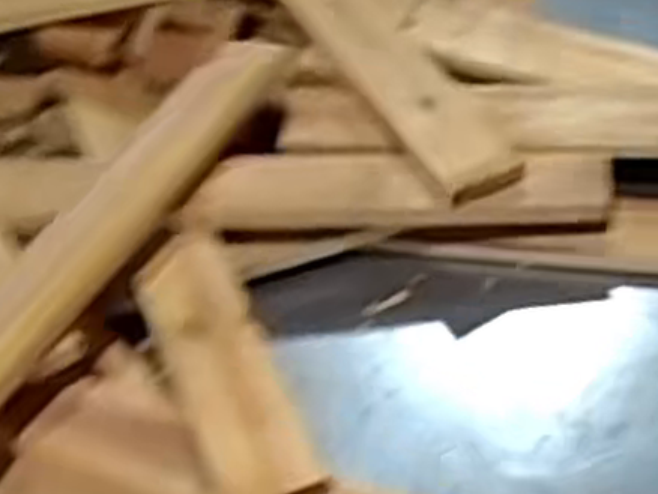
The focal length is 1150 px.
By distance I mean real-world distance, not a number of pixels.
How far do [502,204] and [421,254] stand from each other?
0.243 ft

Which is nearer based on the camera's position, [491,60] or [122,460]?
[122,460]

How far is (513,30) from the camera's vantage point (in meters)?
0.862

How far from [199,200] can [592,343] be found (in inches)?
10.90

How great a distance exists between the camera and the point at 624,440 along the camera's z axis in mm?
679

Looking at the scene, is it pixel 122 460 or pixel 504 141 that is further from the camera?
pixel 504 141

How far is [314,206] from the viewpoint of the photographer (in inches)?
30.44

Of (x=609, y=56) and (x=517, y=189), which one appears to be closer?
(x=517, y=189)

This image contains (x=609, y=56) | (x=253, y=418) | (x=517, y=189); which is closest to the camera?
(x=253, y=418)

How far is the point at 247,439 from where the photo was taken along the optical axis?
65.7 centimetres

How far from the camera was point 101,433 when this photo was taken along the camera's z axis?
0.685 metres

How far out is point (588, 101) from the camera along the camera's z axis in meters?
0.805

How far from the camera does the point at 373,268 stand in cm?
80.7

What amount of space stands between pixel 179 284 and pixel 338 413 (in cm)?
13.6

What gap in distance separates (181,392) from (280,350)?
89 millimetres

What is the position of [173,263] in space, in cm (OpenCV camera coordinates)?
(-10.2, 1.1, 77.4)

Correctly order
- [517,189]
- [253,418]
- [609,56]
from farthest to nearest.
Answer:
[609,56] → [517,189] → [253,418]

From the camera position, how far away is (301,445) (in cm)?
66.3

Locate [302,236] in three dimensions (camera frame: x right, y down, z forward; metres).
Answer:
(-0.017, -0.007, 0.781)

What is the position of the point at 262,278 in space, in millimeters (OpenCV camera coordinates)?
(-46, 22, 814)

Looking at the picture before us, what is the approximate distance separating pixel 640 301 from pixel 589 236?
58 mm

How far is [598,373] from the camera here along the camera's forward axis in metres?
0.716

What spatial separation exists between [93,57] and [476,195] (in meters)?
0.354
